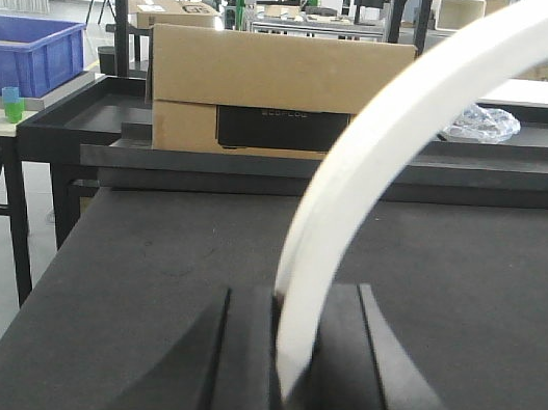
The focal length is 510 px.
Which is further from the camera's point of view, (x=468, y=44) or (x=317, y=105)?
(x=317, y=105)

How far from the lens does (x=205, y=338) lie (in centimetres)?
8.7

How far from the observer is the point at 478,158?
1.19m

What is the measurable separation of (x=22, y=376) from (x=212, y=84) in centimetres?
53.5

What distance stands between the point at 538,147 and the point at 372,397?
1.29 metres

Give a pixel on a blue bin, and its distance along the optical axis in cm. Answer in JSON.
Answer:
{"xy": [20, 51], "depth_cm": 136.1}

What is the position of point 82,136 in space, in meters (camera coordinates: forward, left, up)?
(1.271, 0.473, 0.170)

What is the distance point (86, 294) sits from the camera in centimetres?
65.2

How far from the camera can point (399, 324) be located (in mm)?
640

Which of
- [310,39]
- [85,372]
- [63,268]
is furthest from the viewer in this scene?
[310,39]

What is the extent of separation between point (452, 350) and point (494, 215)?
1.396 ft

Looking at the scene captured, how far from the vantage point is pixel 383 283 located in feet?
2.36

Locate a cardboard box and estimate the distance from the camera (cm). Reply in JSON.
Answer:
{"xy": [276, 92], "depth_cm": 88.9}

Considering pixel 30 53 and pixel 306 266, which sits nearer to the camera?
pixel 306 266

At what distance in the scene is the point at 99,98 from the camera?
5.531 ft

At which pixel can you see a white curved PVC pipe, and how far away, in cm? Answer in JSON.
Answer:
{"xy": [399, 124], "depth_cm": 8.2}

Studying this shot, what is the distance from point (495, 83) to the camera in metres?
0.08

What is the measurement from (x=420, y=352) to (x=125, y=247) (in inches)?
16.88

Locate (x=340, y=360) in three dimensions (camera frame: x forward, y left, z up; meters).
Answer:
(0.082, -0.010, -0.024)

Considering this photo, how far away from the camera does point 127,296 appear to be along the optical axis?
653 mm
